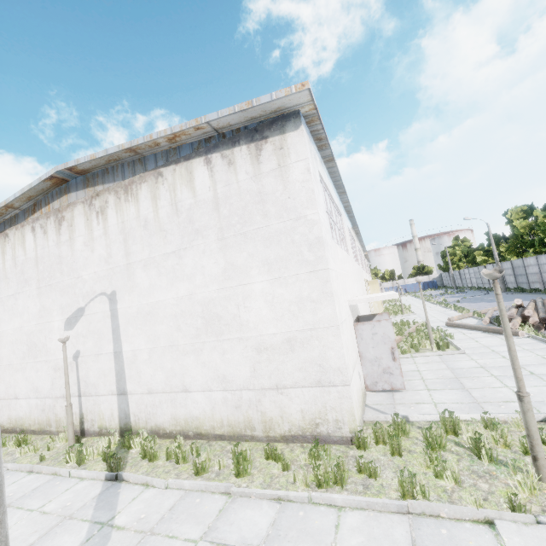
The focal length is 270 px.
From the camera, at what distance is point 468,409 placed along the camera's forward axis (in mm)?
6742

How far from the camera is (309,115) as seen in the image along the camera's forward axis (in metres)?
7.07

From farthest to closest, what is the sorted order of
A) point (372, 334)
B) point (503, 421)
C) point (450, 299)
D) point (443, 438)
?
point (450, 299) → point (372, 334) → point (503, 421) → point (443, 438)

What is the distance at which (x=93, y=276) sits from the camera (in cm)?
918

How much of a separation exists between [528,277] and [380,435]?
36379 mm

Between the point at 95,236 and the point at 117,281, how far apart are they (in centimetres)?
185

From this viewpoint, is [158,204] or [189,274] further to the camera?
[158,204]

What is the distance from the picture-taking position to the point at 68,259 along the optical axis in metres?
9.67

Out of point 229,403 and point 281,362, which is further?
point 229,403

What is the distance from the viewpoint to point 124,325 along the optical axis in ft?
28.2

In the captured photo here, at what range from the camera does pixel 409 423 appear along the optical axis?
21.5 ft

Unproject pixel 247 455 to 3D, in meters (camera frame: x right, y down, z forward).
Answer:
(-0.58, 4.21, 6.27)

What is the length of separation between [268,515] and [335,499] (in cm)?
111

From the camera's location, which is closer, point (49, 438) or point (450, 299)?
point (49, 438)

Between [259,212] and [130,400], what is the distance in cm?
691

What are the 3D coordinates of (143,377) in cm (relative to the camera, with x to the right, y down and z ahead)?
(-389, 315, 823)

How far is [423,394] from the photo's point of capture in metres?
8.05

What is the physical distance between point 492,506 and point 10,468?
11088mm

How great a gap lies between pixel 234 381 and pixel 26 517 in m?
4.62

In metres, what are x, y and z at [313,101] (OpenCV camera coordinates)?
(0.97, -4.11, 6.56)

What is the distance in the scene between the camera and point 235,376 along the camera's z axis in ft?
23.4

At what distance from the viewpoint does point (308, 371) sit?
644 cm

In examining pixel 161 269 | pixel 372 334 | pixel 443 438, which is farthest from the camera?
pixel 372 334
